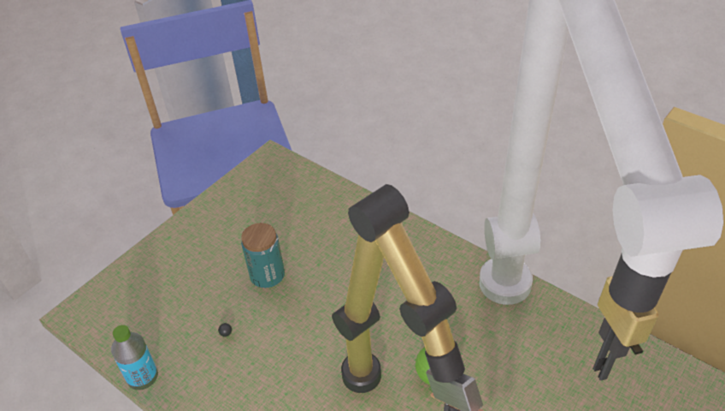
From where the picture was taken, the bottle @ 133,358 is about one hundred thirty-nine centimetres away.
The distance between the lens and the jar @ 262,255 is one hundred fifty-four centimetres.
Comparing the spot at pixel 527,242 and the spot at pixel 537,271, the more distant object is the spot at pixel 537,271.
The spot at pixel 497,257 has a depth from the camera of one hundred forty-six centimetres.
From the camera's viewpoint, the farther of the spot at pixel 403,306 and the spot at pixel 421,359 is the spot at pixel 421,359.
